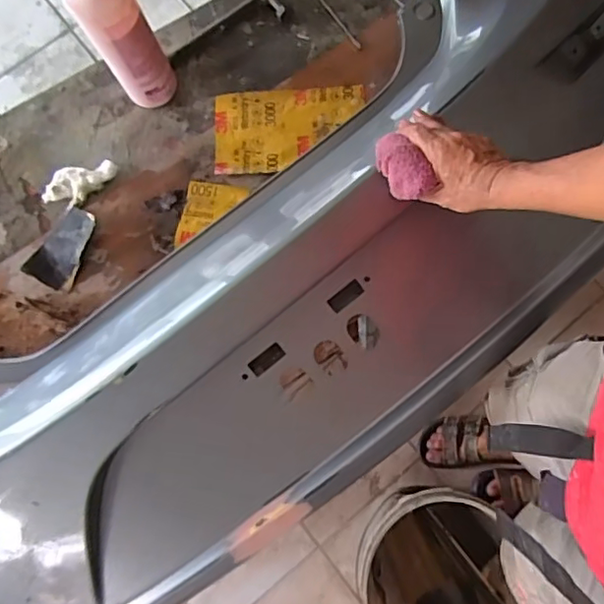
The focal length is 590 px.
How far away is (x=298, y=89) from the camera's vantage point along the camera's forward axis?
87.9cm

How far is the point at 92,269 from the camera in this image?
862mm

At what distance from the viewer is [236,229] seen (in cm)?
79.5

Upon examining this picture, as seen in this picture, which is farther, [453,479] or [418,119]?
[453,479]

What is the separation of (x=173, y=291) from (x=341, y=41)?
0.470 metres

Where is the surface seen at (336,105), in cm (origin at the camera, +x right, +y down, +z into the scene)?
(5.5, -30.1, 87.1)

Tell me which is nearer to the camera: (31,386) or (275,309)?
(275,309)

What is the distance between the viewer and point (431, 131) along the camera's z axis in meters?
0.659

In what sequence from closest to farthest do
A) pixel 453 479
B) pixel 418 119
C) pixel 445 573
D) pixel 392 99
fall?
pixel 418 119
pixel 392 99
pixel 445 573
pixel 453 479

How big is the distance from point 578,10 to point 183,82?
1.949ft

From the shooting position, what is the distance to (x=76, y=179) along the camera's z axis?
0.882 meters

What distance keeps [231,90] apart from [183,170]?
151 millimetres

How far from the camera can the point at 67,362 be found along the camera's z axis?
2.705 ft

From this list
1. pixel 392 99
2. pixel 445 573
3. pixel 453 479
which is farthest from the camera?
pixel 453 479

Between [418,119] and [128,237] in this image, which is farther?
[128,237]

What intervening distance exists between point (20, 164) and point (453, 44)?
0.663 meters

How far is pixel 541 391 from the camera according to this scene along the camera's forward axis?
66.4 centimetres

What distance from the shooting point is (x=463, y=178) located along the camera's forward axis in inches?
24.65

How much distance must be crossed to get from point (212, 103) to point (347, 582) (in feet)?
3.361

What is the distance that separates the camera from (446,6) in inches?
31.05

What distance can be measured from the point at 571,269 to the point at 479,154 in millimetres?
252

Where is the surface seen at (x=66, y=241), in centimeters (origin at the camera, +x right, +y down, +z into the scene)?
(-33.5, -9.1, 86.7)

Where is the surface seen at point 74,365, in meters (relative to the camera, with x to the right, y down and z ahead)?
(-0.301, 0.081, 0.818)
